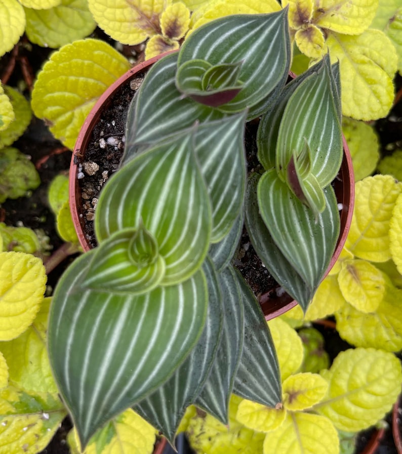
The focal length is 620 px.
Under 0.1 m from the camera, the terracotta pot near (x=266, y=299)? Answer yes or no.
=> no
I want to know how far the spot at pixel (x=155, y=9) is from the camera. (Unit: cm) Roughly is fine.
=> The spot at pixel (x=155, y=9) lies at roughly 25 cm from the camera.
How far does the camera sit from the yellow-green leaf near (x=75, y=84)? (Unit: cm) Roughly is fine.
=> From where the picture was taken, the yellow-green leaf near (x=75, y=84) is about 25 cm away.
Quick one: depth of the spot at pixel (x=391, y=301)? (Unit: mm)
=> The camera sees the spot at pixel (x=391, y=301) at a depth of 278 mm.
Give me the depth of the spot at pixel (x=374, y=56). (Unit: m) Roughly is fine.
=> In this image, the depth of the spot at pixel (x=374, y=56) is roughly 0.26 m.
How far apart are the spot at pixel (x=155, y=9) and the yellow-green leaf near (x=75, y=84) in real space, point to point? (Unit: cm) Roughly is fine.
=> The segment joining the spot at pixel (x=155, y=9) and the yellow-green leaf near (x=75, y=84) has a length of 4 cm.
